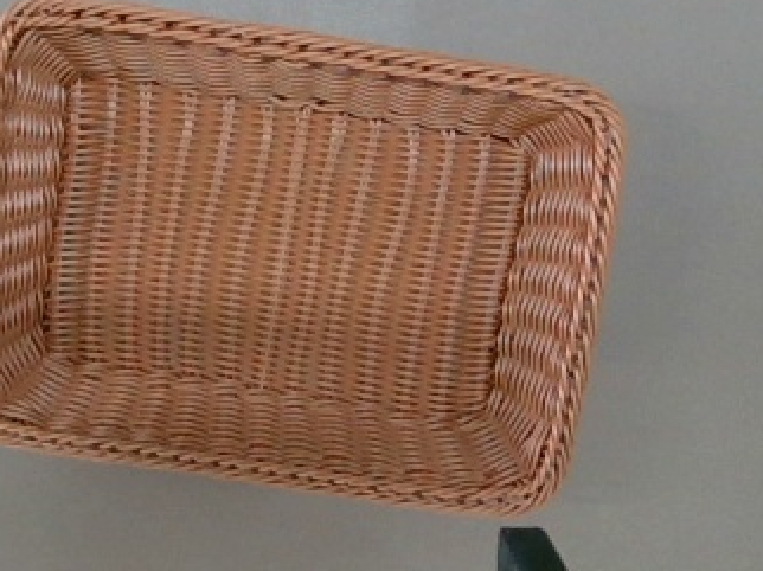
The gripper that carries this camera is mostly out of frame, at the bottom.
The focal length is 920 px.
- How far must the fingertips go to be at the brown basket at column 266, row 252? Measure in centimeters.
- About 39.9 centimetres straight-line.
